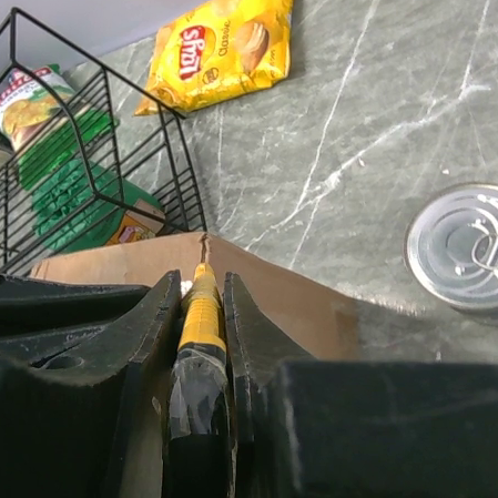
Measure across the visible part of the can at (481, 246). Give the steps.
Actual size ≈ 7.3 cm
Opposite edges: (469, 311), (494, 185)
Size in pixels = √((494 - 469)² + (311 - 185)²) = 128 px
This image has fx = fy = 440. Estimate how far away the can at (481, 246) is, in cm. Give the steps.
Distance = focal length · actual size / size in pixels = 440 · 7.3 / 128 = 25.1 cm
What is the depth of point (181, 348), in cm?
9.0
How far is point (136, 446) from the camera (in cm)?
6.5
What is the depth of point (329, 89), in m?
0.464
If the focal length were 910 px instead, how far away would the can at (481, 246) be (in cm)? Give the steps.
Distance = focal length · actual size / size in pixels = 910 · 7.3 / 128 = 51.9 cm
